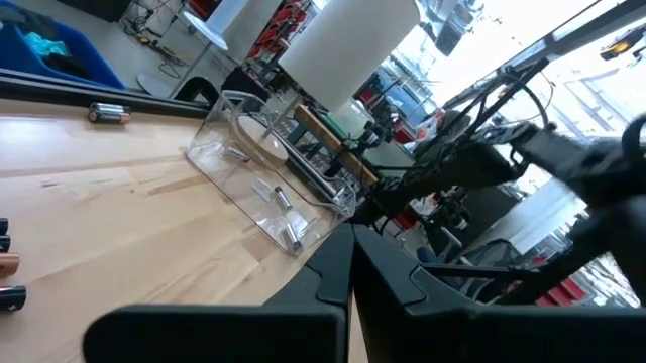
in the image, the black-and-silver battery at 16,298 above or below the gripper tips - below
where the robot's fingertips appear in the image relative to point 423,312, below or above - above
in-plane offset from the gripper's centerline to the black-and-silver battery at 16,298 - left: 19.3 centimetres, down: 7.4 centimetres
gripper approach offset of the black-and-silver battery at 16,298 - 6.0 centimetres
